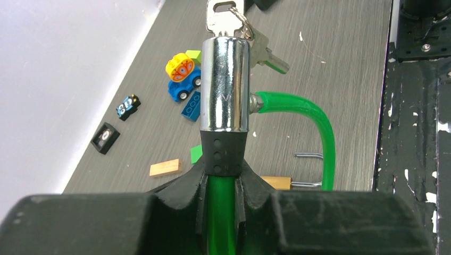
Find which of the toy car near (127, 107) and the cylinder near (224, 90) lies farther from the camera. The toy car, it's more distant.
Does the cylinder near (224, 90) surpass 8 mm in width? yes
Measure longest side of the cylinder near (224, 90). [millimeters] It measures roughly 38 mm.
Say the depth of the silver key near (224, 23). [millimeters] The camera is 101 mm from the silver key near (224, 23).
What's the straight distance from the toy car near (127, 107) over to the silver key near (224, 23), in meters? About 0.588 m.
